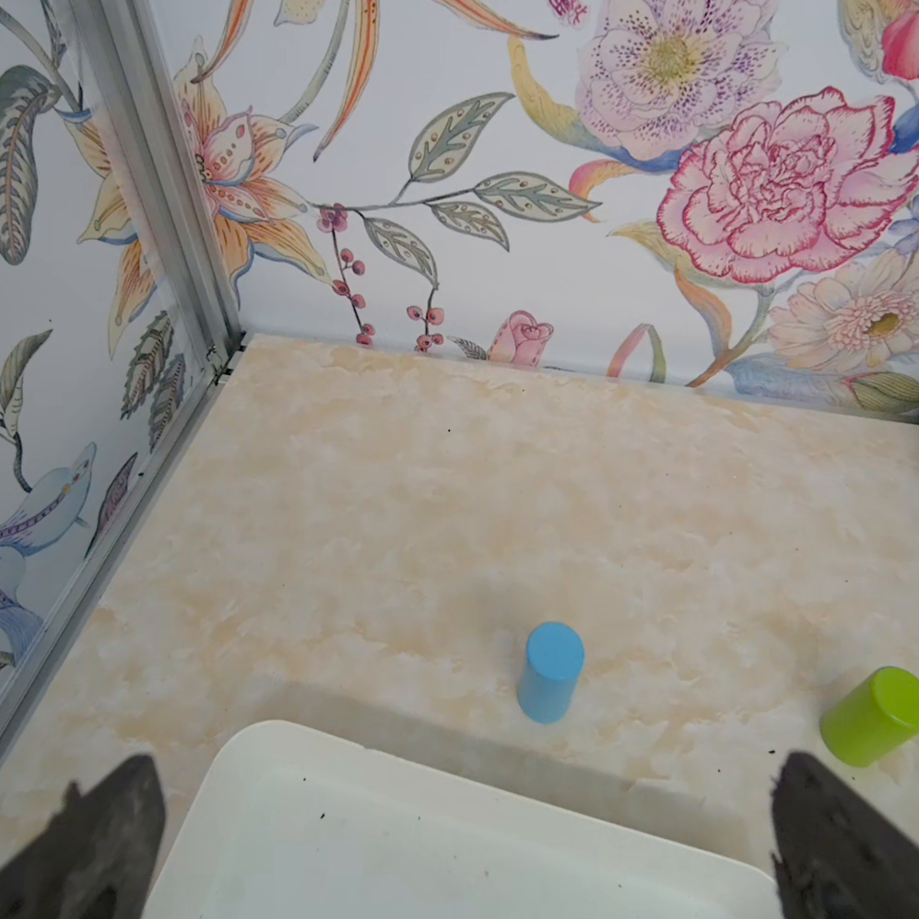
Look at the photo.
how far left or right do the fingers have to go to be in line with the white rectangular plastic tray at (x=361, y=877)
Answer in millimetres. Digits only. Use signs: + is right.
-53
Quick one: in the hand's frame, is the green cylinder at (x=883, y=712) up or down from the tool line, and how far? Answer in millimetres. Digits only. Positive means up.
-159
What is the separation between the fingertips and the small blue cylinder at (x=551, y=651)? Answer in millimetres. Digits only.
228
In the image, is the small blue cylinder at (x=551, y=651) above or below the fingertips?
above
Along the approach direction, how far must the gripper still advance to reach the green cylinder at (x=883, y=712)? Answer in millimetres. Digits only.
150
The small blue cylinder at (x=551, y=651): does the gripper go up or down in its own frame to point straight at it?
down
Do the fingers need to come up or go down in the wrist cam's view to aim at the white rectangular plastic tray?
down
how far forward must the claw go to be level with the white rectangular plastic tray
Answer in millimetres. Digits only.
113
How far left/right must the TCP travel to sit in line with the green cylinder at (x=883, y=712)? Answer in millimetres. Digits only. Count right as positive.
+199
